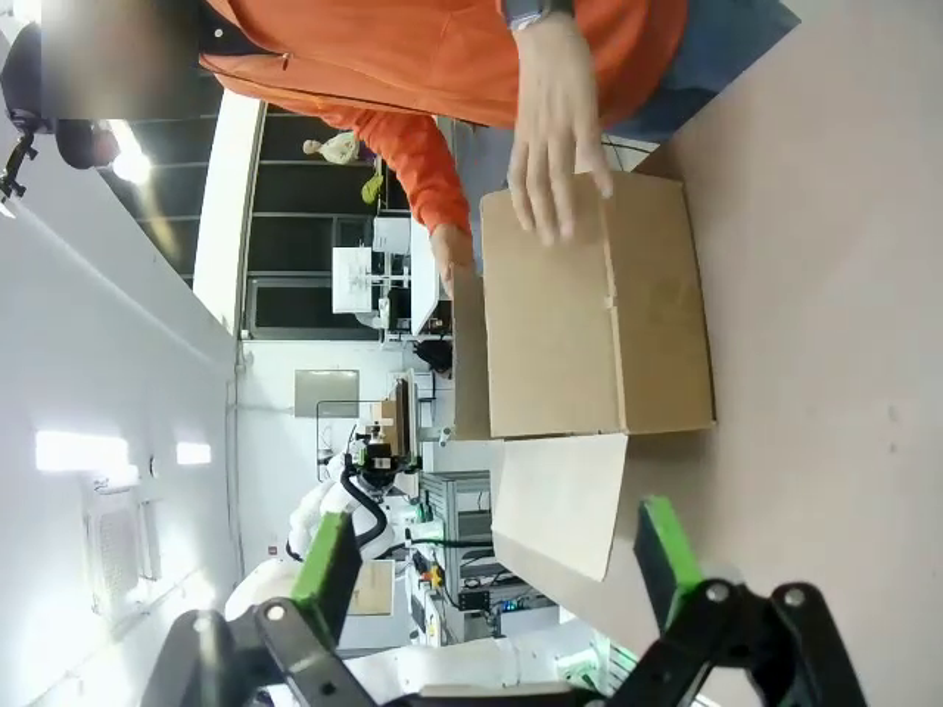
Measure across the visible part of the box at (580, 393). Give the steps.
Actual size ≈ 30.9 cm
Edges: (567, 243), (597, 579)
Size in pixels = sqrt((597 - 567)^2 + (579 - 243)^2) = 337 px
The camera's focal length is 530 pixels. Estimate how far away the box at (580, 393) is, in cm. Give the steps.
Depth = focal length * actual size / size in pixels = 530 * 30.9 / 337 = 48.6 cm
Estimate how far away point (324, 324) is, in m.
5.256
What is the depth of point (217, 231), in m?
4.917
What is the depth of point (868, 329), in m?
0.297
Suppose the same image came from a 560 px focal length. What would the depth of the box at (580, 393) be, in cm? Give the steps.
Depth = focal length * actual size / size in pixels = 560 * 30.9 / 337 = 51.3 cm
